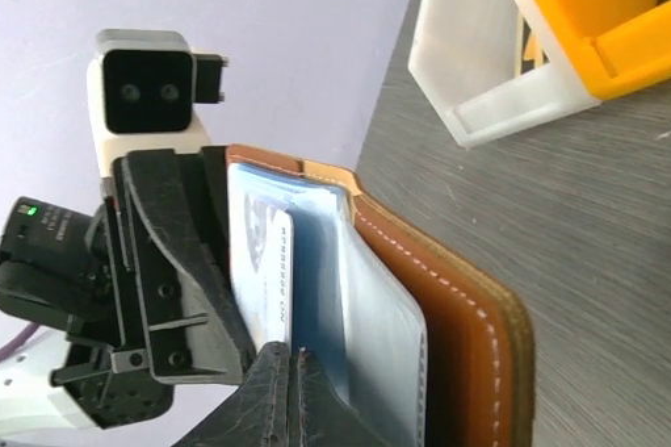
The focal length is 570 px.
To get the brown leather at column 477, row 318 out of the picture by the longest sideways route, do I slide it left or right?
left
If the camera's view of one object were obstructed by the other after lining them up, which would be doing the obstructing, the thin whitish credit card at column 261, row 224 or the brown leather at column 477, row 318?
the brown leather
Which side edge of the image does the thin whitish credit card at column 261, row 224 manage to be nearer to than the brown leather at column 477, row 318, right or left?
left
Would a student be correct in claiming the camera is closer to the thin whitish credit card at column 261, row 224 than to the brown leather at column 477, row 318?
no
